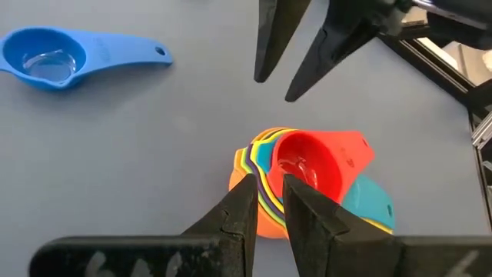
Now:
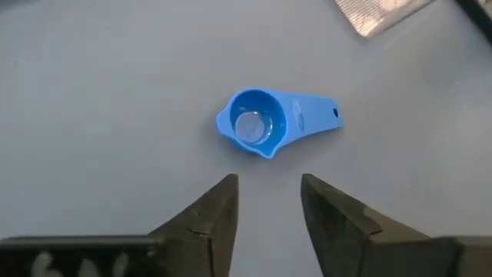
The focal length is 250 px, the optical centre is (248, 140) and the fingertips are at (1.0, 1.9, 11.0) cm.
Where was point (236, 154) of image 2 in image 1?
[32, 92]
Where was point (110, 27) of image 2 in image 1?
out of view
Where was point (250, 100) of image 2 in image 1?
[38, 40]
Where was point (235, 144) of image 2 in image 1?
[15, 77]
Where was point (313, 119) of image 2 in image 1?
[123, 52]
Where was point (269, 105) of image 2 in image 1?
[63, 43]
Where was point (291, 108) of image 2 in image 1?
[93, 44]
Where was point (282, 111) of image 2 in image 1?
[80, 46]
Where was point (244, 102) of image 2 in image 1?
[29, 42]
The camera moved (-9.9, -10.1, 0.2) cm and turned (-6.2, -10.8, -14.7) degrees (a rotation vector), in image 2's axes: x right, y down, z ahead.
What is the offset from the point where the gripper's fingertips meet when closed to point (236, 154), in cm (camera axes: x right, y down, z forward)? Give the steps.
In image 1: (32, 92)
Lens distortion: small
With the camera's turn undone = (32, 92) rotated by (6.2, 10.8, 14.7) degrees = (117, 28)
Disparity in y = 28 − 154 = -126 px
Pixels from centre = 28 − 140 = -112 px
Depth = (focal length × move down − pixels from centre × move ahead) / disparity = (250 × (-10.1) − (-112) × 0.2) / (-126) = (-2525 − (-22.4)) / (-126) = -2502.6 / (-126) = 19.9 cm
Right of the camera = (x − centre x) × depth / focal length = (236 − 248) × 19.9 / 250 = -1.0 cm
Down from the camera = (y − centre y) × depth / focal length = (154 − 140) × 19.9 / 250 = 1.1 cm
From the fingertips = (right, down, depth) − fingertips = (-1.0, 1.1, 19.9) − (1.0, 1.9, 11.0) = (-2.0, -0.8, 8.9) cm
Would closing now pinch that exact spot? no
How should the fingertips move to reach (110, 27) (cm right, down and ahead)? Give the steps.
In image 1: out of view, so can't triangulate
Depth ≈ 19.1 cm
Right of the camera ≈ -10.7 cm
Down from the camera ≈ -8.8 cm
From the fingertips = (right, down, depth) − fingertips = (-10.7, -8.8, 19.1) − (1.0, 1.9, 11.0) = (-11.7, -10.7, 8.1) cm
Would closing now pinch that exact spot? no
